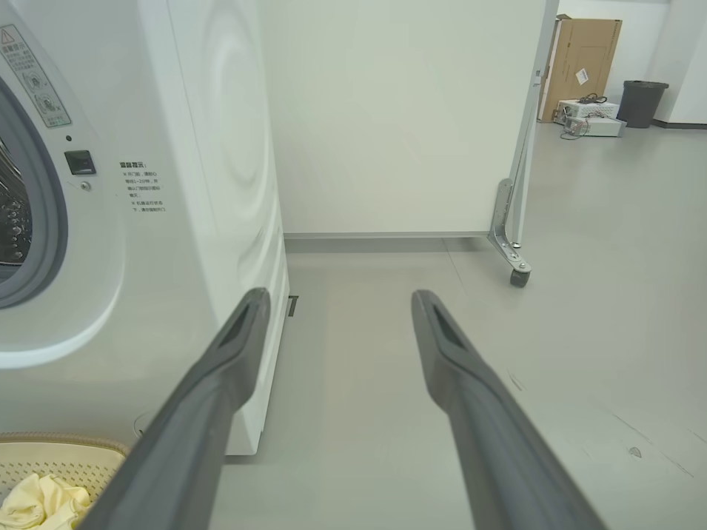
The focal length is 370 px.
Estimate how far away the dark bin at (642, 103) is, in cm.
234.0
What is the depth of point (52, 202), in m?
0.326
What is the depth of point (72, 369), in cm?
42.0
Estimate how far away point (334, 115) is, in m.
0.860
